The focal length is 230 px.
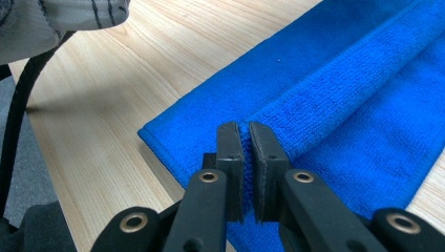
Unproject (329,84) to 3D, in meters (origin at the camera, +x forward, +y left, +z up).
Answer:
(0.137, -0.064, 0.025)

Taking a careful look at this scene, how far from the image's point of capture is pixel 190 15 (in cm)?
28.1

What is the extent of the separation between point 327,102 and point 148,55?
0.19 meters

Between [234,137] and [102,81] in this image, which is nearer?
[234,137]

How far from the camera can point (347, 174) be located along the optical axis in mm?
130

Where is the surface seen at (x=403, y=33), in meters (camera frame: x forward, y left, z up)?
(0.166, -0.133, 0.067)

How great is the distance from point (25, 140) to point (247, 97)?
1271 mm

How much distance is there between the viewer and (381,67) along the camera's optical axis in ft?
0.49

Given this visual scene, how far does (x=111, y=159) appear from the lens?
0.17m

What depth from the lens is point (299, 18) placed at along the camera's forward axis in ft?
0.77

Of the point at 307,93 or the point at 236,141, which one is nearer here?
the point at 236,141

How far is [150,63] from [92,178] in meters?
0.13

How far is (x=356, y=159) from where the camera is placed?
13.7cm

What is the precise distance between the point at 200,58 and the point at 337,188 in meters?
0.17

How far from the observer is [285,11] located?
258 millimetres

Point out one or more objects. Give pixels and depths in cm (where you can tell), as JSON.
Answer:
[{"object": "cloth", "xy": [340, 95], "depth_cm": 13.2}, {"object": "black cable", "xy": [15, 119]}, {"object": "patterned sleeve", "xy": [67, 15]}]

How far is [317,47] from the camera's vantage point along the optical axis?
20.8cm

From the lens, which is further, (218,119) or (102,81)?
(102,81)
